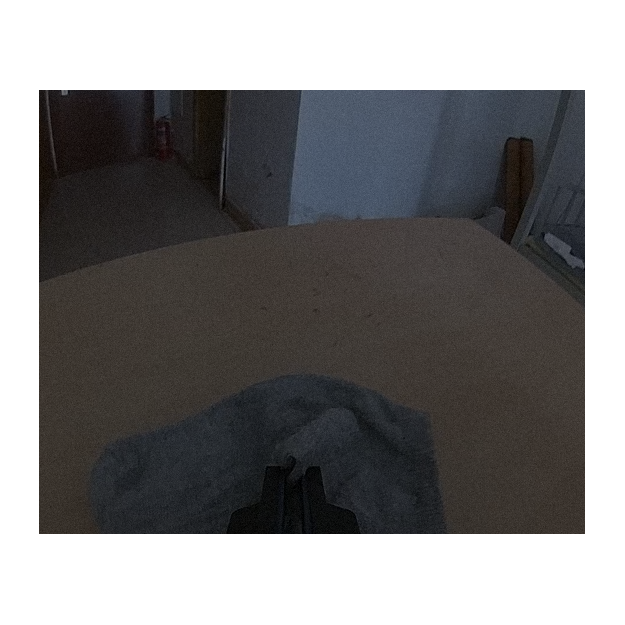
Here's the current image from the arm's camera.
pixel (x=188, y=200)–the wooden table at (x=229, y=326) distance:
234.4 cm.
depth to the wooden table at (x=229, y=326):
20.0 cm.
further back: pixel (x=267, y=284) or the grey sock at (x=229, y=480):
Pixel (x=267, y=284).
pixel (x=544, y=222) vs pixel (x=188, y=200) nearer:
Pixel (x=544, y=222).
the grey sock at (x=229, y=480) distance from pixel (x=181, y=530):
2.5 cm.
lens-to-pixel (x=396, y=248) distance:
31.0 cm.
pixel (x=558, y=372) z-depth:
21.5 cm.
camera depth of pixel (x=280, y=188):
146.8 cm.
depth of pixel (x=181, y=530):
10.2 cm.
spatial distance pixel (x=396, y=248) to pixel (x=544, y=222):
139.5 cm.
